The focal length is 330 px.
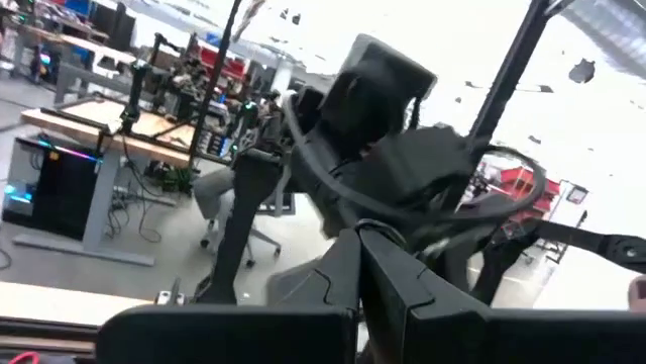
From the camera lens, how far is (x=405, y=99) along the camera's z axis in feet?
0.697

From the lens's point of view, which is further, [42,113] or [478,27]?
[478,27]

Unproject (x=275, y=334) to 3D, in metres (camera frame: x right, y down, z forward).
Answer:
(-0.005, 0.016, 0.035)

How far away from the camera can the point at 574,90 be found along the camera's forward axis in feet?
11.484

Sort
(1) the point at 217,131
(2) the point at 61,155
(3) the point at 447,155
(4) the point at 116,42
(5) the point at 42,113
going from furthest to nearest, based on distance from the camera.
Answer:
(4) the point at 116,42
(1) the point at 217,131
(2) the point at 61,155
(5) the point at 42,113
(3) the point at 447,155

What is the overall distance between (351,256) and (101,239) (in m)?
2.306

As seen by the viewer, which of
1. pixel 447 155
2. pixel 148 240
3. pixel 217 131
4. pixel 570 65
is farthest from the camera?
pixel 570 65

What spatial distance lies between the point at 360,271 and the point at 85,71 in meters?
4.499

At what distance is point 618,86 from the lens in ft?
10.513

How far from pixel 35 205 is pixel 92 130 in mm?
666

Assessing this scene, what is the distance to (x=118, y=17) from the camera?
14.119 feet

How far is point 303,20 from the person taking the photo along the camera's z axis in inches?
186.61

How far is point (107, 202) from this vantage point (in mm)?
1874

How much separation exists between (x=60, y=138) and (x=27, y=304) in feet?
5.648

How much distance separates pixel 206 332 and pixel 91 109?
2496 mm

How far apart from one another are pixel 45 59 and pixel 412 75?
5.460 metres

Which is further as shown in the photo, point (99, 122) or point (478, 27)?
point (478, 27)

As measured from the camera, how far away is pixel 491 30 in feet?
11.543

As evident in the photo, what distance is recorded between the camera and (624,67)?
291.7cm

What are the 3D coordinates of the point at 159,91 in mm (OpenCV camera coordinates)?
(-1306, -736, 2571)

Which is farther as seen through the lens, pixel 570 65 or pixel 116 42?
pixel 116 42

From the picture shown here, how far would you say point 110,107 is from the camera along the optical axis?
2.260 m

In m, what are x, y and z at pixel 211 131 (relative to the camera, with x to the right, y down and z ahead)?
(-0.941, -0.436, 2.706)
